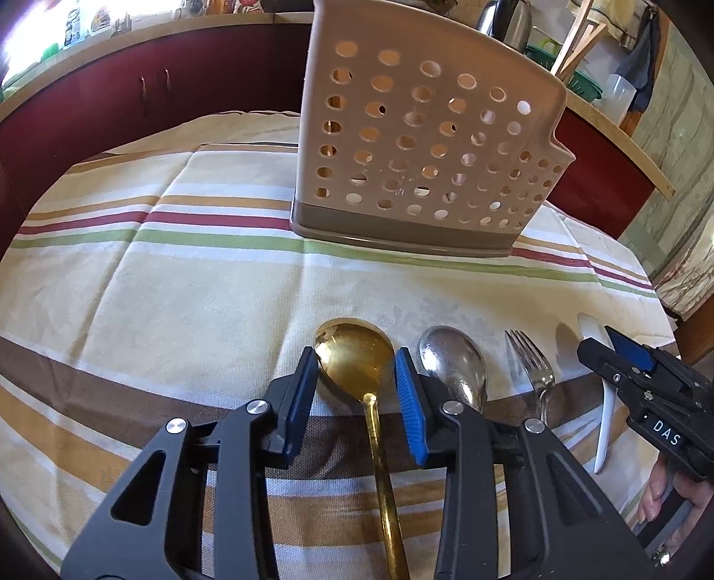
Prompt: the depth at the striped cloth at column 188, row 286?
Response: 13.7 centimetres

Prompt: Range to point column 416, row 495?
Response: 9.7 centimetres

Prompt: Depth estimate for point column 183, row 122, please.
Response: 50.5 centimetres

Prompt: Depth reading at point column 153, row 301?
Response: 12.6 centimetres

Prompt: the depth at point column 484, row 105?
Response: 10.4 centimetres

